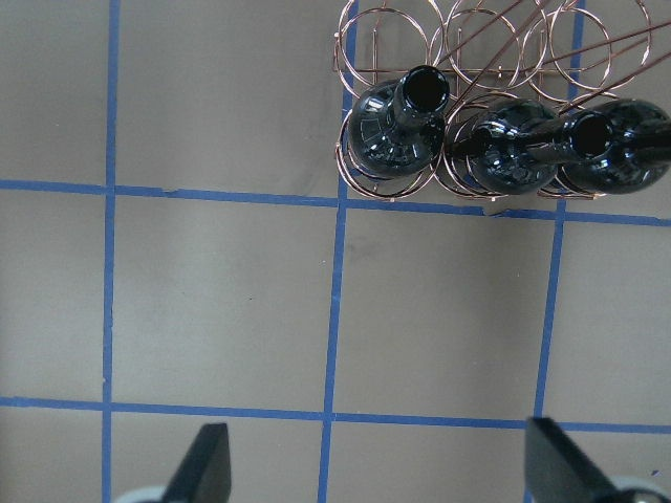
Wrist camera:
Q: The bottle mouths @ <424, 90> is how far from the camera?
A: 26.6 cm.
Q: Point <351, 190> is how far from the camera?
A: 51.7 cm.
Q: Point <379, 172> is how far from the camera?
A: 35.6 cm.
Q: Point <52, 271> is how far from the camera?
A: 51.9 cm.
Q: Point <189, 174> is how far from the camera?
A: 51.2 cm.
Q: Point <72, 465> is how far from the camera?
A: 54.5 cm.
